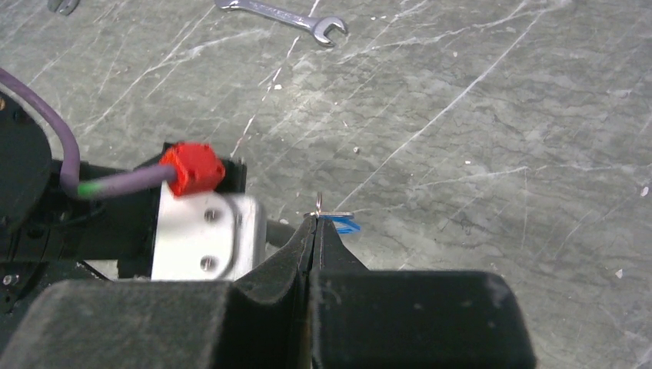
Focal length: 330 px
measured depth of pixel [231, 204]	14.7 centimeters
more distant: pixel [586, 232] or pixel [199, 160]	Pixel [586, 232]
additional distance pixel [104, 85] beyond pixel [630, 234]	15.9 centimeters
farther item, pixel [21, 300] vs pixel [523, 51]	Pixel [21, 300]
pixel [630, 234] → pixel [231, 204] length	28.9 centimeters
